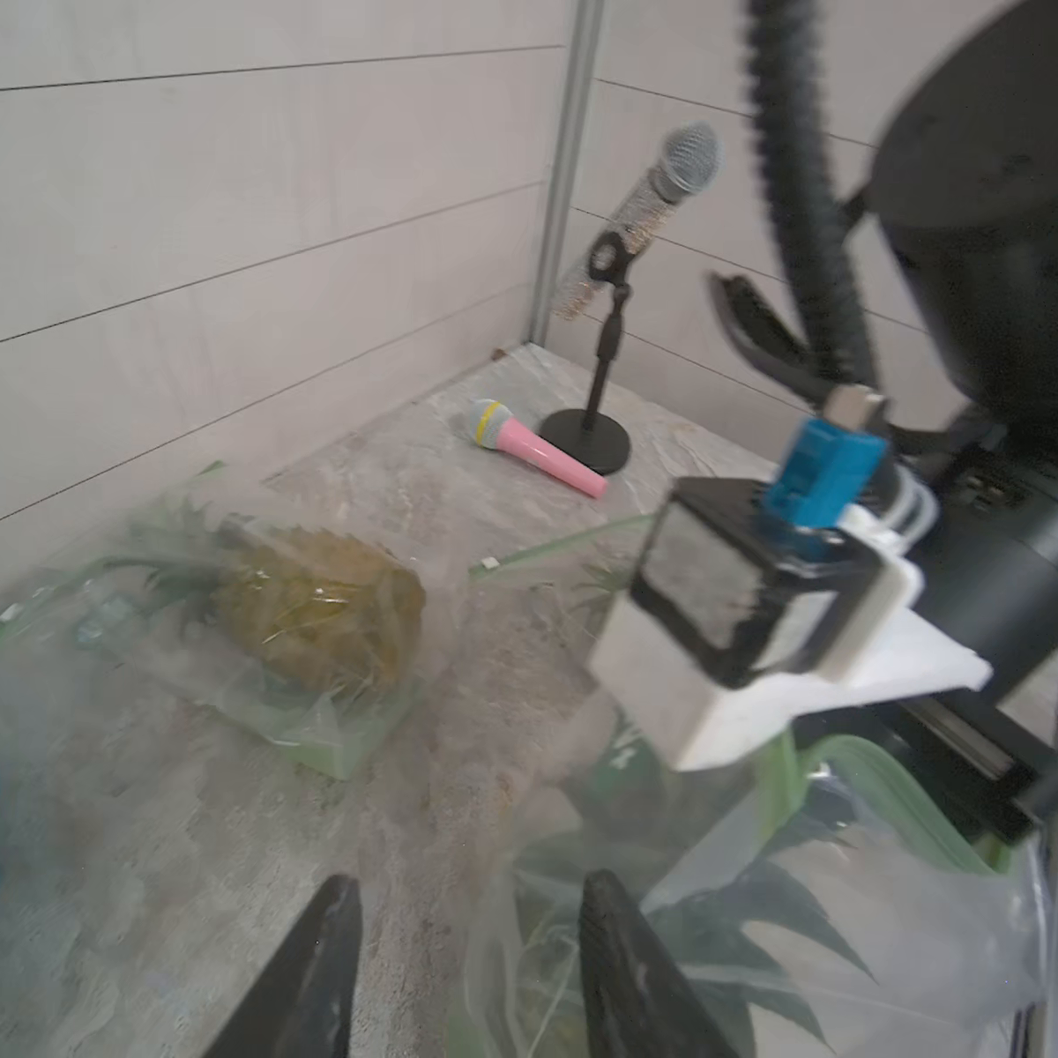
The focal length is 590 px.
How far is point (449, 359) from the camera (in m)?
0.79
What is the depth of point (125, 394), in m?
0.49
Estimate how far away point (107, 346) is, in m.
0.47
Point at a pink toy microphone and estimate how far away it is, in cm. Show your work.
Position in the image: (495, 428)
Endpoints: (471, 410), (588, 495)
Span in the image = √((588 - 471)² + (495 - 410)²) = 145 px
Actual span ≈ 16.0 cm
Distance from the camera = focal length × actual span / span in the image = 590 × 16.0 / 145 = 65.1 cm
